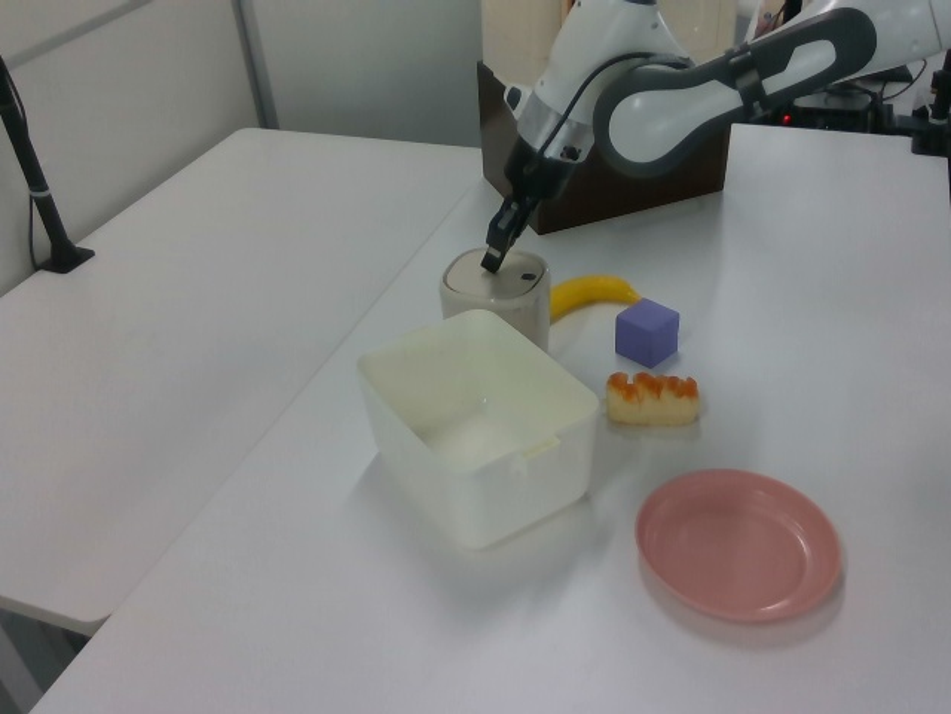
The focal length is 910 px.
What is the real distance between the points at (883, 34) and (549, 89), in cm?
32.7
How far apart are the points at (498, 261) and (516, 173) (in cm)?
12.9
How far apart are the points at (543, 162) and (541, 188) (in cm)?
3.0
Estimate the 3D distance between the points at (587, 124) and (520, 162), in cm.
8.7
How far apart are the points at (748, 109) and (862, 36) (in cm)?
11.1
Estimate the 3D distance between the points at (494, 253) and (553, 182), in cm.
13.0
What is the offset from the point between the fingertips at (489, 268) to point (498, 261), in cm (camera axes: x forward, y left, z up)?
-1.7, -1.1, 0.7
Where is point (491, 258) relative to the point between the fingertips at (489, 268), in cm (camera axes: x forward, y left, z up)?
-2.4, -0.1, 1.0
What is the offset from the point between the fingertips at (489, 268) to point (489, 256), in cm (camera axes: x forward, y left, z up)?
-2.4, 0.0, 1.2
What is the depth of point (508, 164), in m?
1.038
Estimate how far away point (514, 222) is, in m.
1.059
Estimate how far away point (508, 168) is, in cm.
103.8
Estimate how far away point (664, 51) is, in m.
0.929
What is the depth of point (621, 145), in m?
0.874
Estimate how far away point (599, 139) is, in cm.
89.8
